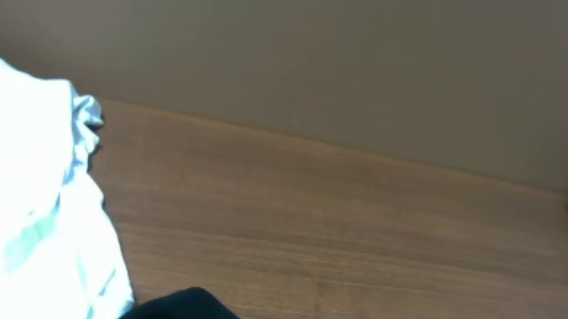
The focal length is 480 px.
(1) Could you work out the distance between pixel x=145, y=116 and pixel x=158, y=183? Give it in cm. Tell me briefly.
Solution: My estimate is 14.3 cm.
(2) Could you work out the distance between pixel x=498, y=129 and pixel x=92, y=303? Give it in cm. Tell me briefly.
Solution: My estimate is 54.7 cm.
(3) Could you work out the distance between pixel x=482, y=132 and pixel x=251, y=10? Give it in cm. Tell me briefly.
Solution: My estimate is 34.1 cm.
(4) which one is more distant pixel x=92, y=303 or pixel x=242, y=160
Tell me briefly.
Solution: Pixel x=242, y=160 is deeper.
